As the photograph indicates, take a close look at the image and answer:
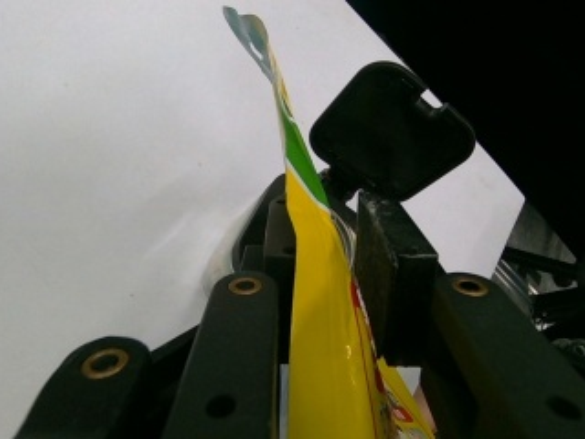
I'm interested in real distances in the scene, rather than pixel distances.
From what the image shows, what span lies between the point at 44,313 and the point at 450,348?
9.34 inches

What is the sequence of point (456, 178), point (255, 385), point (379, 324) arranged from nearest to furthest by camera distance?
point (255, 385) → point (379, 324) → point (456, 178)

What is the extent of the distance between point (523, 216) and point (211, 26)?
1.501 meters

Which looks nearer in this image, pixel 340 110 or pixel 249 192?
pixel 340 110

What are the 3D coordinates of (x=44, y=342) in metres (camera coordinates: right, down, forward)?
(-0.141, 0.070, 0.224)

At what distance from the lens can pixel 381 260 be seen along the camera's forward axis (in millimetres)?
84

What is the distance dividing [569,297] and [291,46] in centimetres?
140.1

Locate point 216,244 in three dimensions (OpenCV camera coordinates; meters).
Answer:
(-0.055, 0.018, 0.289)

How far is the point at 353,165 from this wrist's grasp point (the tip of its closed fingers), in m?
0.132

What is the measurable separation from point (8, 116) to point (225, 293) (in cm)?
26.2

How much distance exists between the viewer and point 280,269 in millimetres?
89

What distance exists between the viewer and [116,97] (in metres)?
0.292

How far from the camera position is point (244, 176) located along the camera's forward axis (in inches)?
12.51

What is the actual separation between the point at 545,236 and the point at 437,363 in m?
1.712

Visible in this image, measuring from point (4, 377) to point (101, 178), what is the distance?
0.129 m

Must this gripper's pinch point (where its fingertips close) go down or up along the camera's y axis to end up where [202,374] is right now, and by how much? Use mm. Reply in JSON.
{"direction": "down", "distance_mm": 19}

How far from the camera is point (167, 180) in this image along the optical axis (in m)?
0.288

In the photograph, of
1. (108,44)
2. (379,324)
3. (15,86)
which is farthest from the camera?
(108,44)

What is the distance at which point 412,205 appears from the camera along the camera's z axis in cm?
38.8

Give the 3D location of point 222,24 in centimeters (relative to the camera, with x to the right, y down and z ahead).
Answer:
(-6.4, -17.7, 35.9)

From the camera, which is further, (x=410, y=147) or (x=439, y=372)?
(x=410, y=147)

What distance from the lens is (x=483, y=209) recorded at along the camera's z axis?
43.2 centimetres

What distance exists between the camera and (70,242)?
24.6 centimetres

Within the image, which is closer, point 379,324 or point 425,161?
point 379,324

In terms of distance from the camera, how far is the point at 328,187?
24.8 centimetres

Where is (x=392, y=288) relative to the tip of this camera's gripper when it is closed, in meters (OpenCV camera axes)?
(0.010, 0.011, -0.034)

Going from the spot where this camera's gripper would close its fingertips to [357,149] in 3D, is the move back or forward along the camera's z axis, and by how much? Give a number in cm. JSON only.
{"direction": "forward", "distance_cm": 11.5}
